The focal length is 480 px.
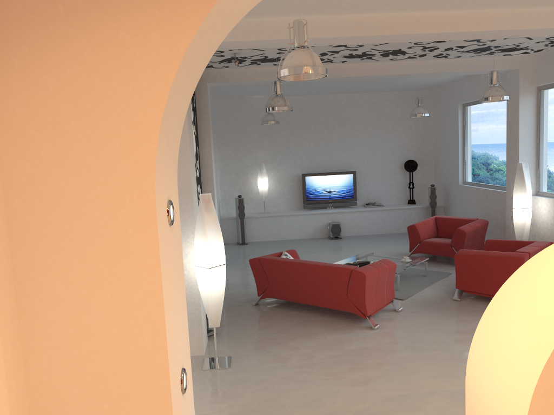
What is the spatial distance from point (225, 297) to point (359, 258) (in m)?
2.37

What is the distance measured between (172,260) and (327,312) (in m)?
4.78

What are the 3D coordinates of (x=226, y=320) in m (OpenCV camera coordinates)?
(-0.66, 1.48, 6.30)

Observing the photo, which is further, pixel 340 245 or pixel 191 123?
pixel 340 245

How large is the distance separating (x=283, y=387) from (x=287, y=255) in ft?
8.28

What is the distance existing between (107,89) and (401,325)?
16.5 feet

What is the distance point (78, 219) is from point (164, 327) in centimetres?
47

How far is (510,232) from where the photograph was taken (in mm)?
8435

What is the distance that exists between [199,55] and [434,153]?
37.1ft

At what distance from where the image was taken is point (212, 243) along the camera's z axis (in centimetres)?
476

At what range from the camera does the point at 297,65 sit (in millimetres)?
3424

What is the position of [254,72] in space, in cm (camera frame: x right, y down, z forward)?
(-37, -216, 764)

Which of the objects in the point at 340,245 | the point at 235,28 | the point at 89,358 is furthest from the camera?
the point at 340,245

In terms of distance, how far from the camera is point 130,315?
1.68m

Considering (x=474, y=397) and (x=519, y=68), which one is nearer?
(x=474, y=397)

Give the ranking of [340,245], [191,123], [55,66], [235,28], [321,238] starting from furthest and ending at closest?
[321,238] > [340,245] > [191,123] > [235,28] > [55,66]

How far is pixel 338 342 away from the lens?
5.38m

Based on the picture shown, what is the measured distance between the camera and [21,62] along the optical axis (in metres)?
1.56

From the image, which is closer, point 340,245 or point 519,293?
point 519,293

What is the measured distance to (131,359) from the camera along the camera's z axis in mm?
1696

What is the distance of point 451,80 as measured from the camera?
10.5 m

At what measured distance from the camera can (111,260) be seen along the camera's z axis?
165cm

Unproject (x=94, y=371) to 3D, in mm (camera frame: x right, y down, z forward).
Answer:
(-642, 579, 1693)
